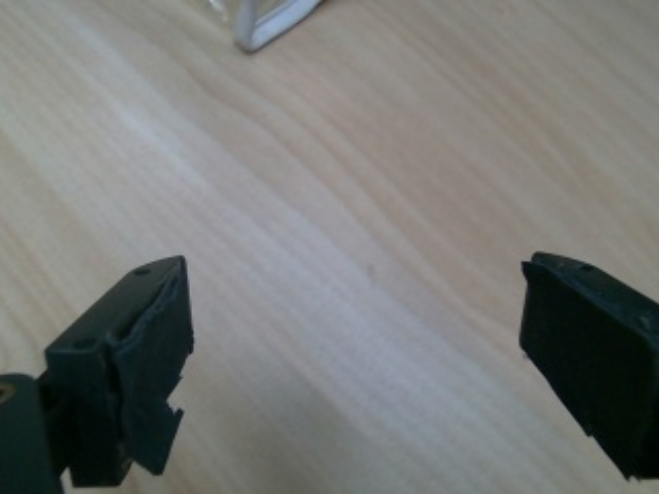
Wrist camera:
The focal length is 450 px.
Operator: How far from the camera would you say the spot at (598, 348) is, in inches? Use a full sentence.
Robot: The spot at (598, 348) lies at roughly 2.9 in from the camera.
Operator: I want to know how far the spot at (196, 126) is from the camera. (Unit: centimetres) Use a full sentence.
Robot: Looking through the camera, the spot at (196, 126) is about 16.8 cm away.
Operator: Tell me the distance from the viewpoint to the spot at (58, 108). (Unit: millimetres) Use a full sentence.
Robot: Looking through the camera, the spot at (58, 108) is about 154 mm away.
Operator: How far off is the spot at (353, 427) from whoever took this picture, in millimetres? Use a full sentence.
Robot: The distance from the camera to the spot at (353, 427) is 139 mm.
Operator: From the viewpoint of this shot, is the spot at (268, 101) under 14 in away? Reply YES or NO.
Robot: YES.
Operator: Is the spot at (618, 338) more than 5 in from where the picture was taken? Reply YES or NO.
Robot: NO.
